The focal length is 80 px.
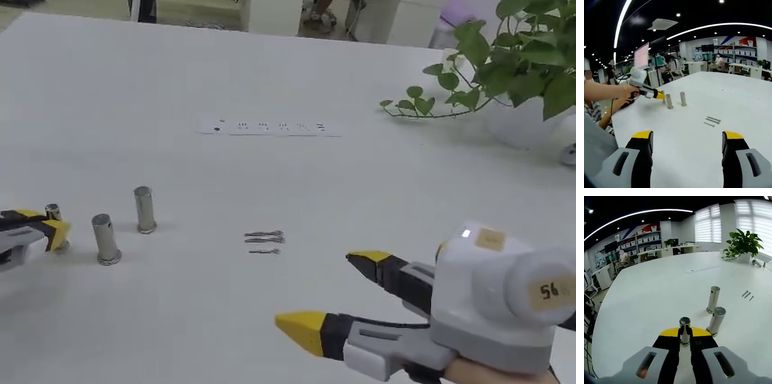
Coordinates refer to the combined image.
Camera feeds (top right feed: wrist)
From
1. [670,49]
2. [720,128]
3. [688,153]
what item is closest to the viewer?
[688,153]

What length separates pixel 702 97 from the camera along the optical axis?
1.366ft

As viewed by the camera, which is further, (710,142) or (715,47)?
(715,47)

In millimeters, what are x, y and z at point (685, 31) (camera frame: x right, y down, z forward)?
(318, -3527, 3675)

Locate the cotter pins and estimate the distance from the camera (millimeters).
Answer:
(712, 120), 254 millimeters

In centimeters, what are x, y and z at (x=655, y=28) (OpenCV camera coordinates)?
(-102.6, -276.1, 263.6)

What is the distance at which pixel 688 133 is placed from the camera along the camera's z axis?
225mm

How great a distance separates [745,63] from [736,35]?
80.83 inches

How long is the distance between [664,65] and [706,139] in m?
1.882

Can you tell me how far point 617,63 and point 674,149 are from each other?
613.0 centimetres

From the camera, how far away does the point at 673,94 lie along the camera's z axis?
19.80 inches

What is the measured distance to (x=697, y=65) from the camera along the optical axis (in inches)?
133.74

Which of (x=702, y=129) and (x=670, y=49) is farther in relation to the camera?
(x=670, y=49)

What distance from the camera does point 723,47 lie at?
402.6 centimetres

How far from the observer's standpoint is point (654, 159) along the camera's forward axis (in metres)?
0.153

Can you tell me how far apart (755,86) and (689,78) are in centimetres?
63.3

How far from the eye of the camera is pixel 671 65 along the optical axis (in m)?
2.331

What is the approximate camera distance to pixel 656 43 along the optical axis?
1698mm
